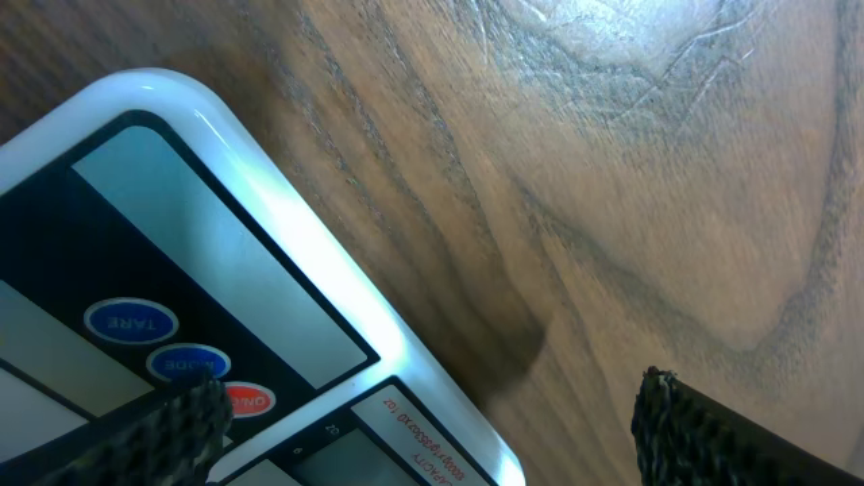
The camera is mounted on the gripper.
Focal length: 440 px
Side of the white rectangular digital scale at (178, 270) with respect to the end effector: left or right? Left
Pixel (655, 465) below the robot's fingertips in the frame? Yes
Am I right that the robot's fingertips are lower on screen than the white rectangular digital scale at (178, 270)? Yes
